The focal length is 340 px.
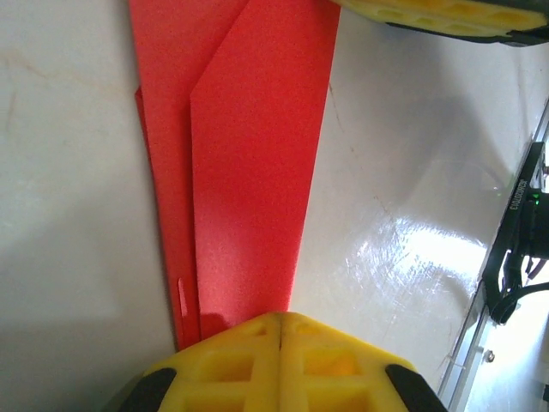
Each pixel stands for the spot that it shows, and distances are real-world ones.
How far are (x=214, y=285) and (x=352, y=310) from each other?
6.7cm

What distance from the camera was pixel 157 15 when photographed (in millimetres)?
65

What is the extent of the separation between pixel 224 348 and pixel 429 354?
0.536 feet

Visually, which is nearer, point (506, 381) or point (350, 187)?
point (350, 187)

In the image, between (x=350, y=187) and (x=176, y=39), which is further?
(x=350, y=187)

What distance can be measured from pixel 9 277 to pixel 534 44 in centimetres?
14.9

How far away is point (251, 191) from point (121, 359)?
0.046 metres

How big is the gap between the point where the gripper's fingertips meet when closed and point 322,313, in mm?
25

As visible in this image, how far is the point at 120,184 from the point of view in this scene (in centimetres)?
6.4

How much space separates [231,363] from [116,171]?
0.046 m

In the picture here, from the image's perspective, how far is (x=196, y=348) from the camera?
7.1 cm

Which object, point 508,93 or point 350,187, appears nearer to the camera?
point 350,187

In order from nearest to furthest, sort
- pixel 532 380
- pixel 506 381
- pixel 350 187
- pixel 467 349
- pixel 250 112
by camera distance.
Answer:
pixel 250 112 → pixel 350 187 → pixel 467 349 → pixel 506 381 → pixel 532 380

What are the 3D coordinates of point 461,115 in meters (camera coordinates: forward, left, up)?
(0.193, -0.108, 0.052)

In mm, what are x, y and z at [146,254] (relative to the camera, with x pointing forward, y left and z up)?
(69, 26, -10)

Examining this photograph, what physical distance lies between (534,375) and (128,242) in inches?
25.54

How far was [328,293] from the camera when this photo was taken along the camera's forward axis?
0.115 meters

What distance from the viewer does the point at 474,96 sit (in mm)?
206

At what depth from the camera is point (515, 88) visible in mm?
279

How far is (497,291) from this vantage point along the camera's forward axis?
26.6 centimetres

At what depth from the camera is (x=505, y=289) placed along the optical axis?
275mm

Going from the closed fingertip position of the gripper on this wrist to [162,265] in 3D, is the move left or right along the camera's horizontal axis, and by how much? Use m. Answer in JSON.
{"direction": "left", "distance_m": 0.026}

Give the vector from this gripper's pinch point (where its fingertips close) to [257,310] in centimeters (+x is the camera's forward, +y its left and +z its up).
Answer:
(-0.3, 0.6, 0.7)

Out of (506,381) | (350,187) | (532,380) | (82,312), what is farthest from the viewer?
(532,380)

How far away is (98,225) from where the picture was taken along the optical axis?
0.204 ft

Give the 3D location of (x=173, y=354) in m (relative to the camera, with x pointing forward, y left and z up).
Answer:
(0.071, 0.021, -0.032)

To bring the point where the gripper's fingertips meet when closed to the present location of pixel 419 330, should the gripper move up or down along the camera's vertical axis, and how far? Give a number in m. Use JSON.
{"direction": "down", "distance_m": 0.031}
